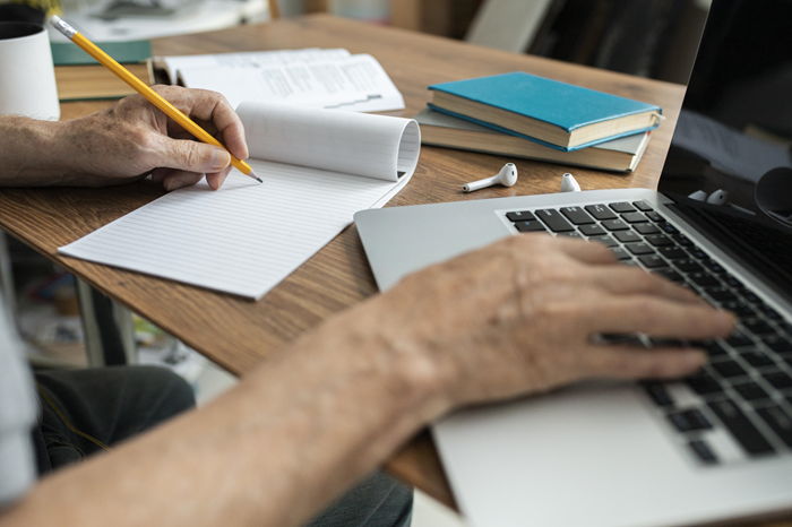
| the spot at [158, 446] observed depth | 16 inches. |
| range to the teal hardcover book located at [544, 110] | 28 inches. |
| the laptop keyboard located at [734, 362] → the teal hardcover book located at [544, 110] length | 13 inches. |
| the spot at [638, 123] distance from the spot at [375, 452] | 18 inches. |
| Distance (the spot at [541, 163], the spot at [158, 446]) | 17 inches. |
